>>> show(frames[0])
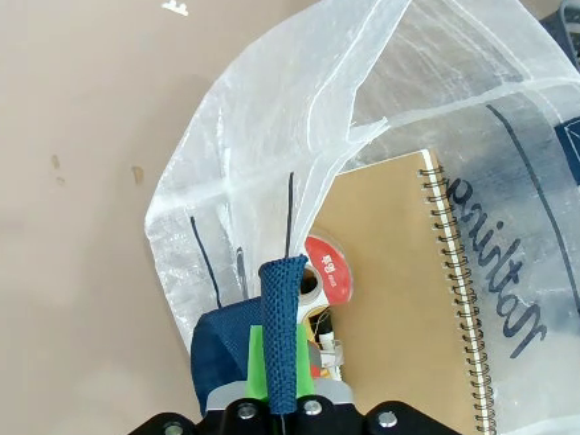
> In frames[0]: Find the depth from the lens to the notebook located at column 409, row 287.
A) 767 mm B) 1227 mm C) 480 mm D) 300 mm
D) 300 mm
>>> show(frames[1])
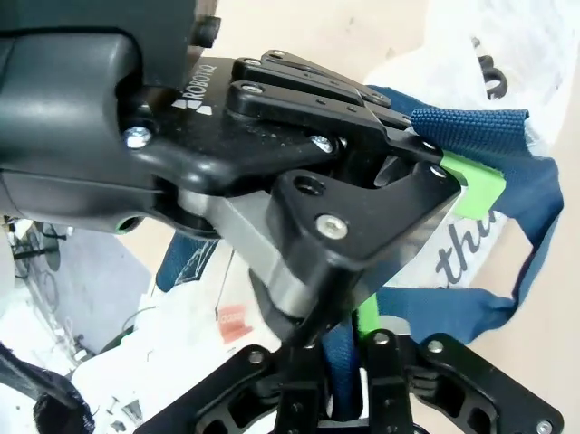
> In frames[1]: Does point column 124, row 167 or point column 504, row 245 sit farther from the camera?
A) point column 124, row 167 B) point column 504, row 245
B) point column 504, row 245
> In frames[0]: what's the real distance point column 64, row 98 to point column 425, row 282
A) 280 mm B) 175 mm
A) 280 mm
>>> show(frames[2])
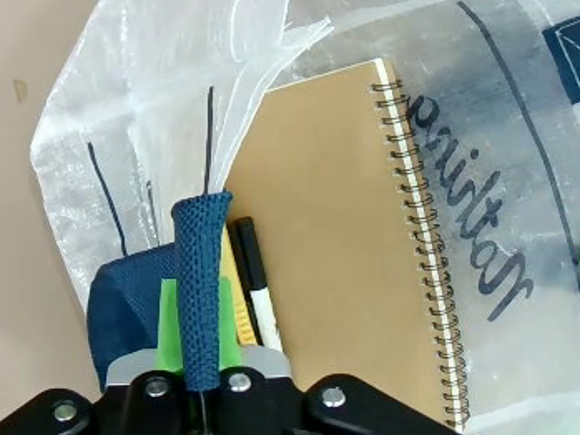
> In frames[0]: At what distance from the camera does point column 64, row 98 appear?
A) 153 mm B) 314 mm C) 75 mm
B) 314 mm
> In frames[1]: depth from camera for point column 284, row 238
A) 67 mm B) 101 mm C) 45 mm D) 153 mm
A) 67 mm
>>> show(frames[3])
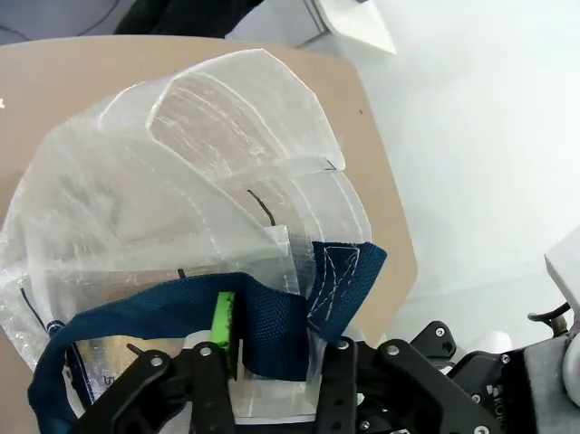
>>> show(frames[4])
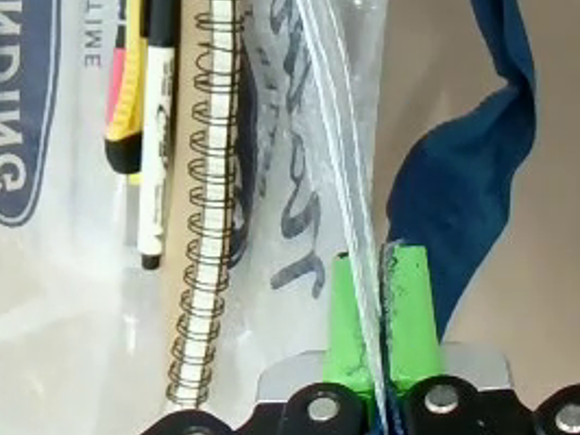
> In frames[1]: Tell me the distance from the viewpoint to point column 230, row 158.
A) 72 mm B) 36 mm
A) 72 mm
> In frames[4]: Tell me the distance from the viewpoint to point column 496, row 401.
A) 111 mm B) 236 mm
A) 111 mm
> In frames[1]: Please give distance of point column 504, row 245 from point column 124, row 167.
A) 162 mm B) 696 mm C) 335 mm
C) 335 mm
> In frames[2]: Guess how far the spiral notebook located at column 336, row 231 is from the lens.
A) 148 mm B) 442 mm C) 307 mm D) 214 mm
C) 307 mm
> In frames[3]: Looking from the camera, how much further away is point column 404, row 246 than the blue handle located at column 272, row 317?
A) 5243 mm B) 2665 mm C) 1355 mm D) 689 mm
D) 689 mm
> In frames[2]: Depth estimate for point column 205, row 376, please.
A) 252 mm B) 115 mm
B) 115 mm
